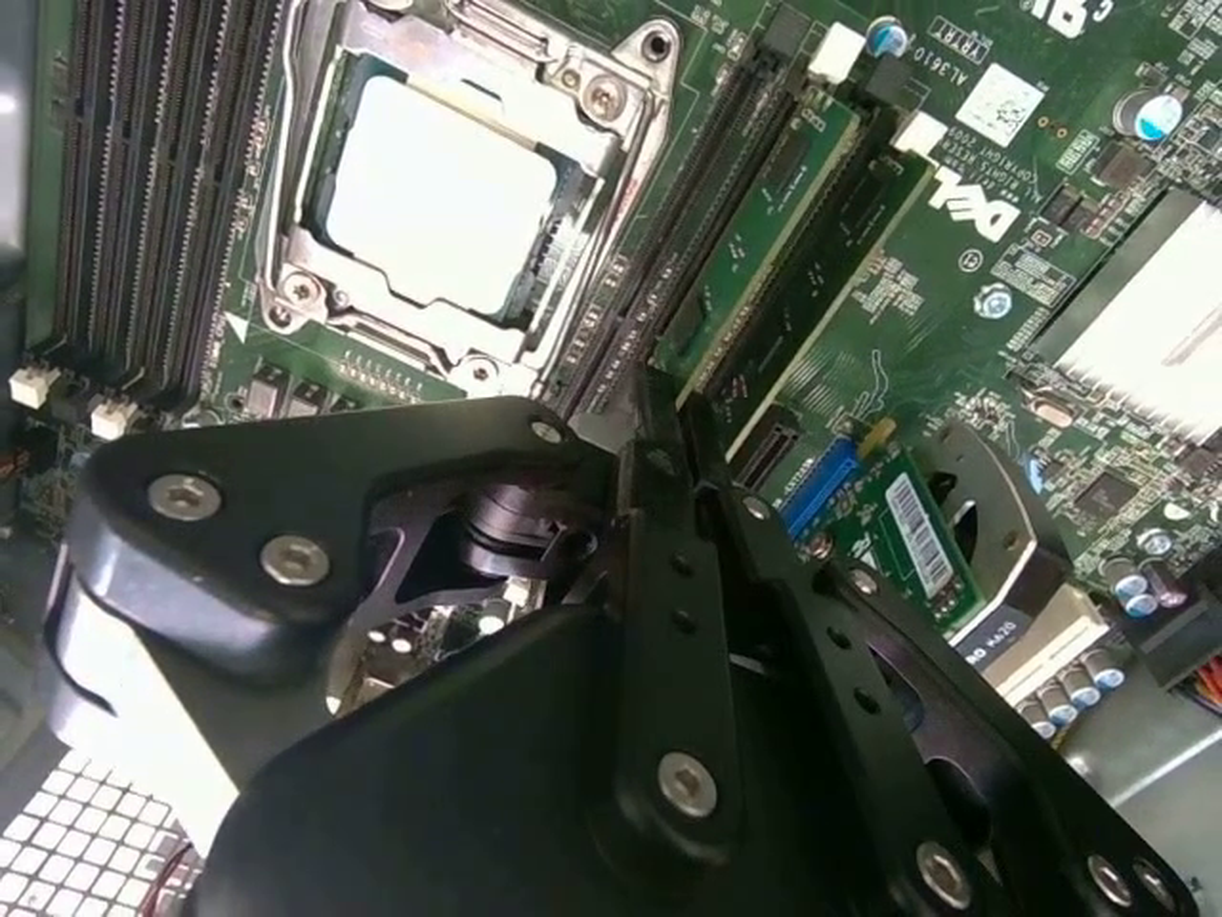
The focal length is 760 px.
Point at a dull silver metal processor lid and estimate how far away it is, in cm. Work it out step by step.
Pixel: (443, 191)
Edges: (342, 157), (530, 255)
Span in the image = √((530 - 342)² + (255 - 157)²) = 212 px
Physical span ≈ 4.4 cm
Depth = focal length · physical span / span in the image = 760 · 4.4 / 212 = 15.8 cm
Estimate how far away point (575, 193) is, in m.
0.16
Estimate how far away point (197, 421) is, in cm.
20.3
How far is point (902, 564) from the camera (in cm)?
15.1
